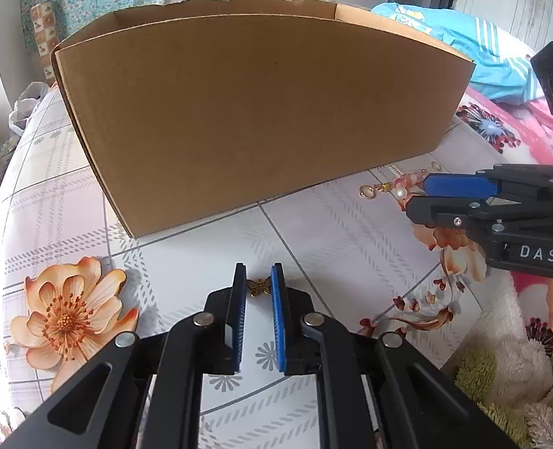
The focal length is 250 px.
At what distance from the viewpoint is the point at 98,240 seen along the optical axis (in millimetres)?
131

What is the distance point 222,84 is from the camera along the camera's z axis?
8.8 cm

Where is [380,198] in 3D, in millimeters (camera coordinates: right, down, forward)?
(80, -19, 183)

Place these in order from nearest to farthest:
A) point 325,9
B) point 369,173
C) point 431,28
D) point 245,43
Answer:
point 245,43 → point 369,173 → point 325,9 → point 431,28

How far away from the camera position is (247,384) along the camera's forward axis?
100mm

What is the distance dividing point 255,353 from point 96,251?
111 millimetres

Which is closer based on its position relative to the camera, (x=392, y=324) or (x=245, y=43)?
(x=245, y=43)

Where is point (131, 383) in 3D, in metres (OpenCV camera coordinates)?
(-0.039, 0.046, 0.052)

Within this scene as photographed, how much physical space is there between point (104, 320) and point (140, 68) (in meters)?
0.120

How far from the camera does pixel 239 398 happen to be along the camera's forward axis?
9.6cm

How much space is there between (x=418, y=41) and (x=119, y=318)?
227mm

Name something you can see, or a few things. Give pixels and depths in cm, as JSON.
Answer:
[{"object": "orange printed flower", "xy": [67, 318], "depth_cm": 9.6}, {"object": "flowered tablecloth", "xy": [340, 235], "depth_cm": 15.8}, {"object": "small bronze butterfly charm", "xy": [259, 287], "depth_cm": 13.2}]

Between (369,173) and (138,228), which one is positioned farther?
(369,173)

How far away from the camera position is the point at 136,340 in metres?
0.064

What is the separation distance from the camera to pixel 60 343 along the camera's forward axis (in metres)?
0.086

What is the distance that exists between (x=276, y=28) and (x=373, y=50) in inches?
2.22

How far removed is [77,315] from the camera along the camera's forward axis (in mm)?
100

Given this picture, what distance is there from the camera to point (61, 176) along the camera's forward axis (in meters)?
0.156
